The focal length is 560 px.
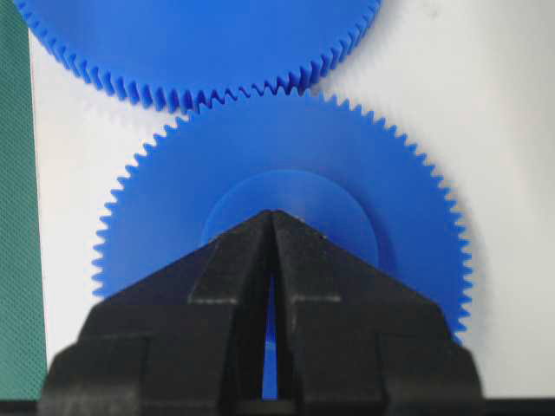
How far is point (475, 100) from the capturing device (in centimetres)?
21.2

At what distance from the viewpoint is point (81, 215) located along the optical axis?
0.186 metres

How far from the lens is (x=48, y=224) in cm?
18.4

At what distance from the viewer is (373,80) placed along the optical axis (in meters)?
0.210

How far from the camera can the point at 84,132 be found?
19.1 cm

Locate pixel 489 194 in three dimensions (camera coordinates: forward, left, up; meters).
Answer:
(0.205, -0.079, 0.008)

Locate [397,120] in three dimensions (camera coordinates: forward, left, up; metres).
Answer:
(0.208, -0.046, 0.035)

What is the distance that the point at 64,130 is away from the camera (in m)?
0.190

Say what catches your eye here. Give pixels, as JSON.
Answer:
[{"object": "small gear", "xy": [174, 225]}, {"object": "large gear", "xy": [200, 44]}]

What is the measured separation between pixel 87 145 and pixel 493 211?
0.145 metres

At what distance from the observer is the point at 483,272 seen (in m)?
0.200

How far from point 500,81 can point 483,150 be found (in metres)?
0.029

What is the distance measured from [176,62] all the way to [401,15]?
0.293 ft

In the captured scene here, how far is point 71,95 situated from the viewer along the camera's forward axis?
19.3cm

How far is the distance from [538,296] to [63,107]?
178mm
